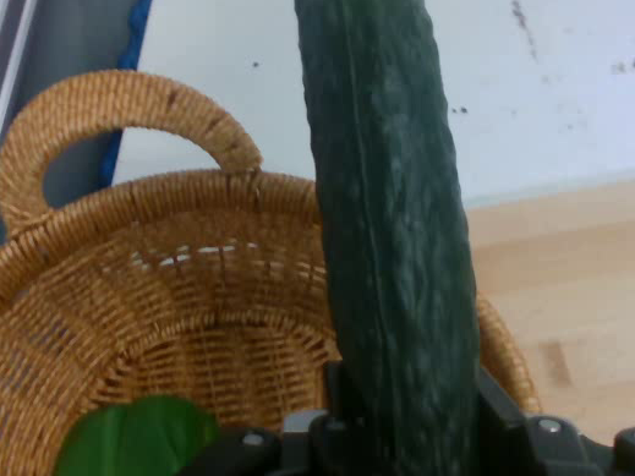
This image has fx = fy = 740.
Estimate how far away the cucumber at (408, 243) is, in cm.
15.0
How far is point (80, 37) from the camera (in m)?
0.768
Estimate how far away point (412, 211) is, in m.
0.143
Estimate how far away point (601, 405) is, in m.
0.320
